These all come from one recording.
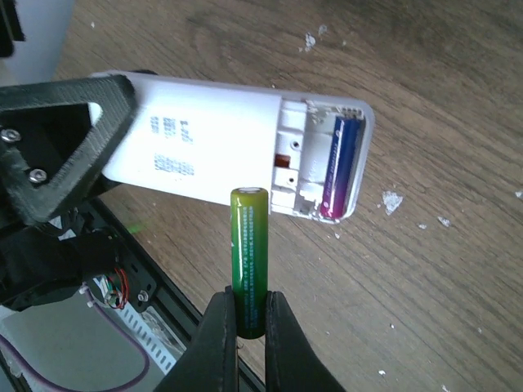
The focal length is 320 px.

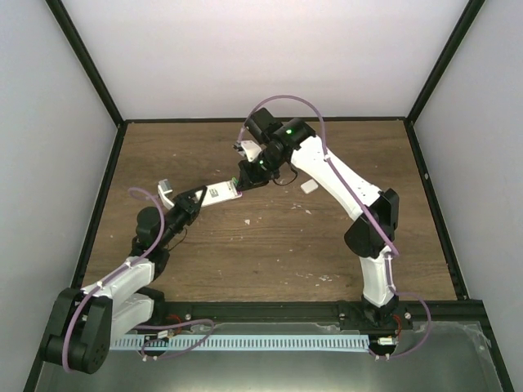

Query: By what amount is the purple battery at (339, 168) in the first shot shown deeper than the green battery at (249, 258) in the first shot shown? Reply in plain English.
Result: Compared with the green battery at (249, 258) in the first shot shown, the purple battery at (339, 168) in the first shot shown is farther from the lens by 1.5 inches.
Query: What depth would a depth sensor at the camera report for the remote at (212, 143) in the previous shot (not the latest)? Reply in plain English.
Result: The camera is separated from the remote at (212, 143) in the previous shot (not the latest) by 5.3 inches.
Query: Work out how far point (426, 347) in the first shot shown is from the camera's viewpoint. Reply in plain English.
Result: The camera is separated from point (426, 347) in the first shot shown by 10.9 inches.
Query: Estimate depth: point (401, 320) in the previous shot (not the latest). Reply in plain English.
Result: Point (401, 320) in the previous shot (not the latest) sits 11.2 inches from the camera.
